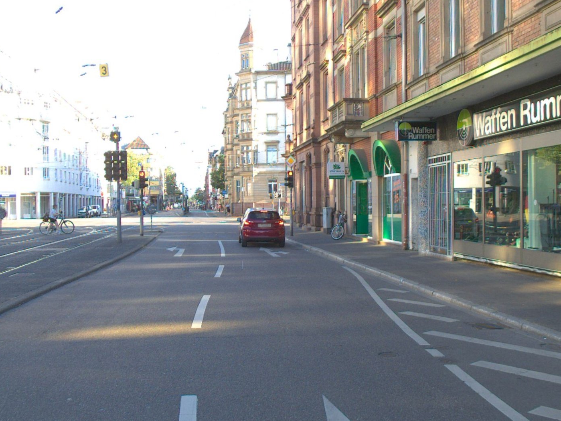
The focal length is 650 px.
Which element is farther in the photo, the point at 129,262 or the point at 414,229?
the point at 414,229

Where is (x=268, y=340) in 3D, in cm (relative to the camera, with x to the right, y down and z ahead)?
(-15, 143, 754)

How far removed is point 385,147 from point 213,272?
9163mm

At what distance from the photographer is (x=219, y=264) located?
692 inches

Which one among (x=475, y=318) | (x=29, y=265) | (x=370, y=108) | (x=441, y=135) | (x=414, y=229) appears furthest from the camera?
(x=370, y=108)

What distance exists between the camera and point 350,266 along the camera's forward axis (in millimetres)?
17307

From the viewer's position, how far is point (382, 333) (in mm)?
8041

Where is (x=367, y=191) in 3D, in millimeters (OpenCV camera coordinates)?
(3767, -795, 28316)

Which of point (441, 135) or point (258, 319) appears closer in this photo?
point (258, 319)

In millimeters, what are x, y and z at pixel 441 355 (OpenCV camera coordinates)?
(1685, 1446, 6848)

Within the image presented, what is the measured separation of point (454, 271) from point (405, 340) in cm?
722

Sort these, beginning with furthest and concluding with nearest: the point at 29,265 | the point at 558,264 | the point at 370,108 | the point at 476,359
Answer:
the point at 370,108, the point at 29,265, the point at 558,264, the point at 476,359

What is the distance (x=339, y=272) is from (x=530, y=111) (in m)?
5.52

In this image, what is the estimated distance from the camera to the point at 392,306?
10161 mm

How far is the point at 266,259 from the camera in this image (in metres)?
19.1

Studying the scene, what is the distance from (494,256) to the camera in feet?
48.4

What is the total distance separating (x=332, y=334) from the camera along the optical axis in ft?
25.8

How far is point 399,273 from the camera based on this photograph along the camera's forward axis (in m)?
14.5

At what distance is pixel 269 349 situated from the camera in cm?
705

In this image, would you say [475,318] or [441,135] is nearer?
[475,318]

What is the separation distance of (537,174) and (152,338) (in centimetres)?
912

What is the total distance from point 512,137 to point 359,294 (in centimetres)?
506

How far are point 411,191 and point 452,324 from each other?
1252 centimetres
